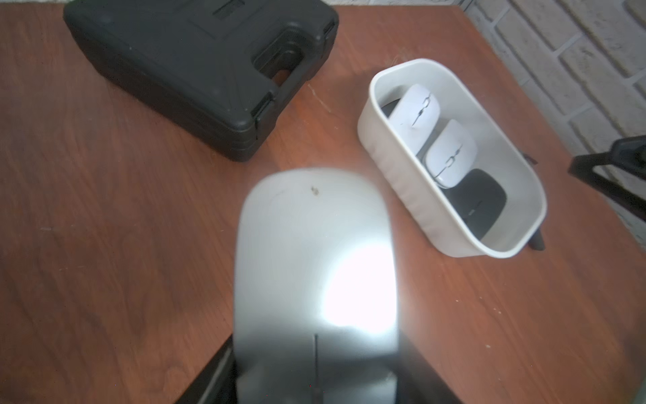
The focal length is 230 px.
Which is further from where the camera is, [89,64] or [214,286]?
[89,64]

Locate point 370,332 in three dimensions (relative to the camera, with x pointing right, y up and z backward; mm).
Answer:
(15, -34, -67)

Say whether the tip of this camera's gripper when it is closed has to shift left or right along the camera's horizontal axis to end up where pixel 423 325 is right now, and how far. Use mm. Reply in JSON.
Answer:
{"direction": "right", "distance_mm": 119}

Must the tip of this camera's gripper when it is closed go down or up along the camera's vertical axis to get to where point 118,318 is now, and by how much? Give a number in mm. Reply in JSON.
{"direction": "down", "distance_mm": 35}

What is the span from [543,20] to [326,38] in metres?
0.526

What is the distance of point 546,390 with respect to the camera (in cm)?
27.2

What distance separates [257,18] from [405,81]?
204 mm

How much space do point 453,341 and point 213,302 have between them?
10.39 inches

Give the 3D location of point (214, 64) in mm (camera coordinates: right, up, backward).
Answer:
(-99, 126, -214)

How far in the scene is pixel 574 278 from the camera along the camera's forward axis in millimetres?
348

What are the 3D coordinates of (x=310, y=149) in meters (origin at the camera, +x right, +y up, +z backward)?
(-0.010, 0.069, -0.291)

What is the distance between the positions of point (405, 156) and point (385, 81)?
0.105 meters

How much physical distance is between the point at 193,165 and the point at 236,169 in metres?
0.043

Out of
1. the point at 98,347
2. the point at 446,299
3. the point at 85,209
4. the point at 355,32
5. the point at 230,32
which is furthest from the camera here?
the point at 355,32

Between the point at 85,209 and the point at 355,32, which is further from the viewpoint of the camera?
the point at 355,32

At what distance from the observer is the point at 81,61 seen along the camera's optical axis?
0.249 m

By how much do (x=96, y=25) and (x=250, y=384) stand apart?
0.291 m

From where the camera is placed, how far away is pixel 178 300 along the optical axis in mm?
199

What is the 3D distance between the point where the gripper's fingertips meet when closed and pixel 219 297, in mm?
148

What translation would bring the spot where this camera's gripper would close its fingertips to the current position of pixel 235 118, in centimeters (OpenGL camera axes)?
(-7.5, 12.6, -10.9)

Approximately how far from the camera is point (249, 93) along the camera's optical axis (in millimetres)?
214

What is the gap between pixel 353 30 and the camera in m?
0.405

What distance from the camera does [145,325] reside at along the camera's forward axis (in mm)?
187

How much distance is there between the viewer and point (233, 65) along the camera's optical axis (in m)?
0.219

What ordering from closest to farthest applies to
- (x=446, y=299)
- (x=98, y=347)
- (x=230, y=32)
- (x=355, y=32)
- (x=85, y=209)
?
(x=98, y=347), (x=85, y=209), (x=230, y=32), (x=446, y=299), (x=355, y=32)

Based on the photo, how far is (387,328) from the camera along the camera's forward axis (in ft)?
0.221
